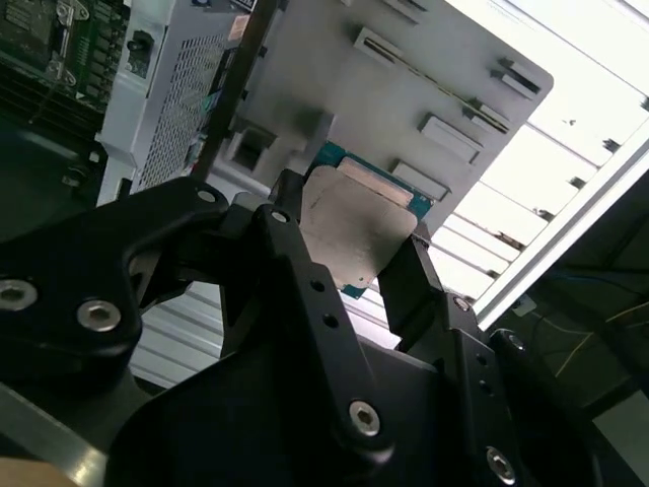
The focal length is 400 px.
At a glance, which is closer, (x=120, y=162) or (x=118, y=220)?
(x=118, y=220)

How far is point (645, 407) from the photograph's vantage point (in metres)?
1.521

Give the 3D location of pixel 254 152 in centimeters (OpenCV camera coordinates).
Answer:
(-6.1, -7.7, 35.3)

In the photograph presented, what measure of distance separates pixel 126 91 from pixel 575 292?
4.992ft

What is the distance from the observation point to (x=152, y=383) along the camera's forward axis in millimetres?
550

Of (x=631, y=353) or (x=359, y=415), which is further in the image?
(x=631, y=353)

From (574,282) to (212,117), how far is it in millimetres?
1380

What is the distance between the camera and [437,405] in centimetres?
8.4

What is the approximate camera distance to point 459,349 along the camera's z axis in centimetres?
9.5

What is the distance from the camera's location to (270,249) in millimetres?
97

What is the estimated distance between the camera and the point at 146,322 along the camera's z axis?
49.6cm

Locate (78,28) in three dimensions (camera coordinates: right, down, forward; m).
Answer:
(-0.196, -0.170, 0.318)

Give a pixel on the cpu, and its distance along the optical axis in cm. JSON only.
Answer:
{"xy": [358, 218], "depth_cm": 14.7}

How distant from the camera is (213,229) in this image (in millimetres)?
105

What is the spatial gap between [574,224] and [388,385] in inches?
15.32

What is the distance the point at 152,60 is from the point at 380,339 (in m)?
0.390

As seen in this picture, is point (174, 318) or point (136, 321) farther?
point (174, 318)

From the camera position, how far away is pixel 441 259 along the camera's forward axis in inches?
16.57
